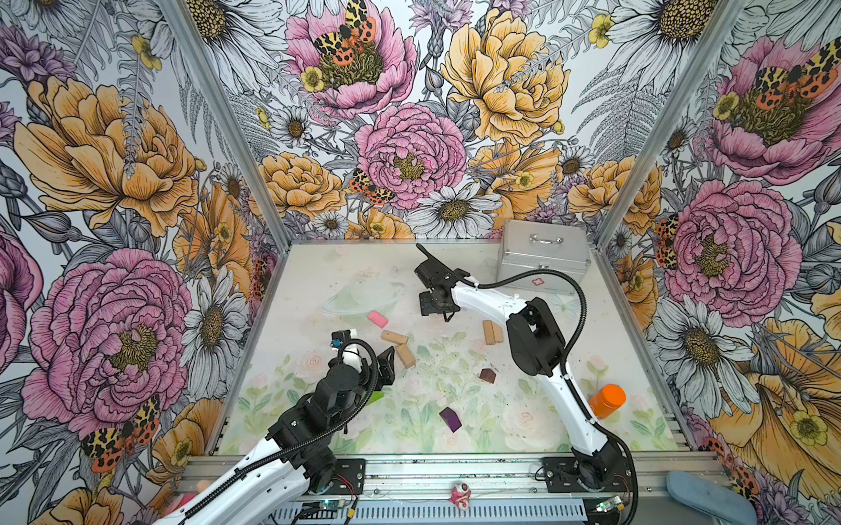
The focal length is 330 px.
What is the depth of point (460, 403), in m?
0.87
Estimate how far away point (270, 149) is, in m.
0.99
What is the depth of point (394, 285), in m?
1.12
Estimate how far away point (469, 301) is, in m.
0.74
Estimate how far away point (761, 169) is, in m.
0.68
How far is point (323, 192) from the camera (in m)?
1.11
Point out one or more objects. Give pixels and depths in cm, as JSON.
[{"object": "pink wood block", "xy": [380, 320], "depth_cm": 101.4}, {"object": "purple wood block", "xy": [450, 417], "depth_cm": 83.0}, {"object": "grey blue cushion pad", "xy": [700, 494], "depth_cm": 71.0}, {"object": "dark brown wood block", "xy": [487, 374], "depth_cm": 89.8}]
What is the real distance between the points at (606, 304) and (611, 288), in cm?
8.5
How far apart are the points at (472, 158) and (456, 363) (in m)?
0.62
